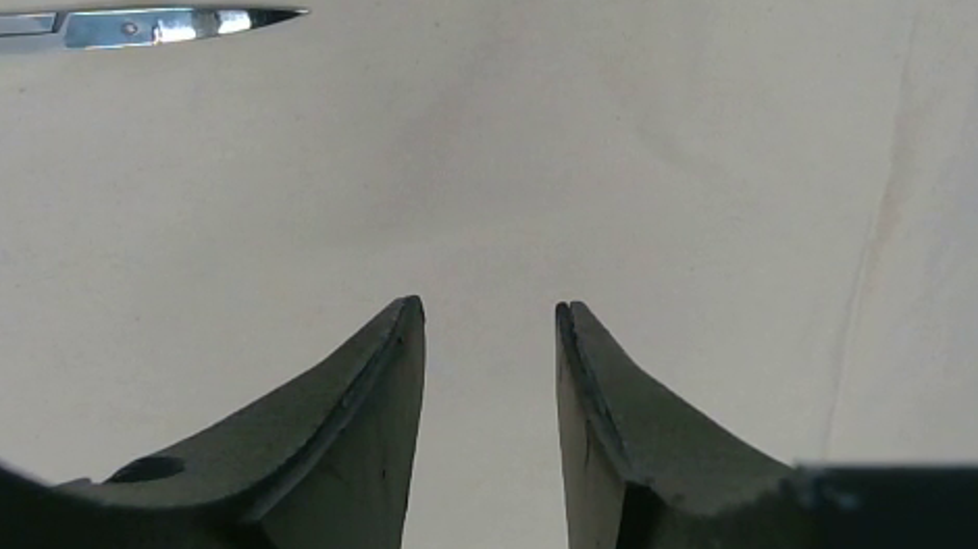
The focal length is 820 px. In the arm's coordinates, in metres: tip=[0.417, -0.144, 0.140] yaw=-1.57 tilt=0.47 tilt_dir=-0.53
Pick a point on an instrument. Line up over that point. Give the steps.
Instrument: at (171, 23)
Spot straight below the gripper: (412, 99)
Offset right in the image ≈ -0.065 m
Offset up in the image ≈ 0.028 m
Image right, in the arm's axes = (cos(yaw), sin(yaw)) = (cos(-1.57), sin(-1.57)) = (0.001, -1.000)
Image up, in the arm's axes = (-sin(yaw), cos(yaw)) = (1.000, 0.001)
Move = offset right × image right + offset up × image up = -0.065 × (0.001, -1.000) + 0.028 × (1.000, 0.001) = (0.028, 0.065) m
Target = tip + move = (0.417, -0.144) + (0.028, 0.065) = (0.445, -0.079) m
Length of the move = √(0.028² + 0.065²) = 0.071 m
Lined up to begin with (within 0.02 m)? 0.071 ≥ 0.02, so no
